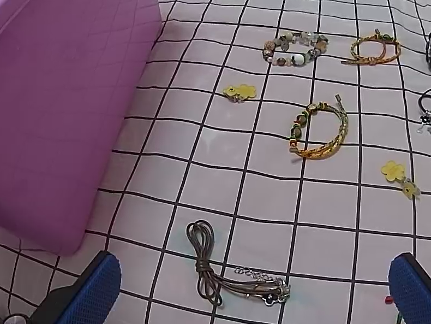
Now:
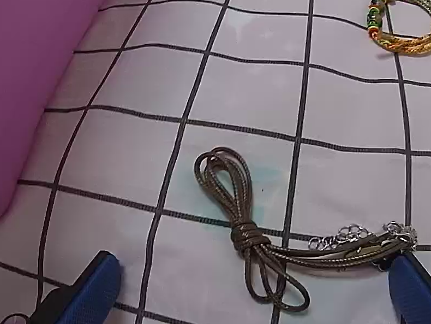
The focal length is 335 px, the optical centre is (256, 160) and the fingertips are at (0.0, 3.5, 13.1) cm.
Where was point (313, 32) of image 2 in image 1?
[253, 146]
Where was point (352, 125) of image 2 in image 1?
[266, 208]
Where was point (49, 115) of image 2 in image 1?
[100, 192]
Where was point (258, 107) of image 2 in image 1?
[215, 197]
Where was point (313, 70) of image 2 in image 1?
[248, 174]
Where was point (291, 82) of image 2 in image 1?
[235, 182]
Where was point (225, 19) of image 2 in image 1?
[201, 136]
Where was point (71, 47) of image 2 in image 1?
[109, 147]
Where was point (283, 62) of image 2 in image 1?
[232, 168]
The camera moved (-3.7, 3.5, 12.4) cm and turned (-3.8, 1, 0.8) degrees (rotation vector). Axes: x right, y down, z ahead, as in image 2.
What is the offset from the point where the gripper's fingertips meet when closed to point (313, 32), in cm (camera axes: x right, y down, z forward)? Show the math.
Match in image 1: (253, 146)
Lens distortion: too large to triangulate
Depth by eye ≈ 16.3 cm
Right of the camera ≈ 3.0 cm
Down from the camera ≈ -6.6 cm
From the fingertips = (right, down, depth) − fingertips = (3.0, -6.6, 16.3) − (0.0, 3.5, 13.1) = (3.0, -10.1, 3.2) cm
Is that point where the fingertips would close? no
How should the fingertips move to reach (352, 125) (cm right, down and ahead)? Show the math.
Match in image 1: (266, 208)
Lens distortion: small
Corrected for the turn = (266, 208) rotated by (3.8, -1, -0.8) degrees = (261, 185)
Shift in x = 261 − 352 = -91 px
Pixels from centre = 261 − 256 = 5 px
Depth = (focal length × move right − pixels from centre × move ahead) ÷ shift = (335 × (-3.7) − 5 × 12.4) ÷ (-91) = (-1239.5 − 62) ÷ (-91) = -1301.5 ÷ (-91) = 14.3 cm
Right of the camera ≈ 4.3 cm
Down from the camera ≈ -1.5 cm
From the fingertips = (right, down, depth) − fingertips = (4.3, -1.5, 14.3) − (0.0, 3.5, 13.1) = (4.3, -5.0, 1.2) cm
Is that point where the fingertips would close? no
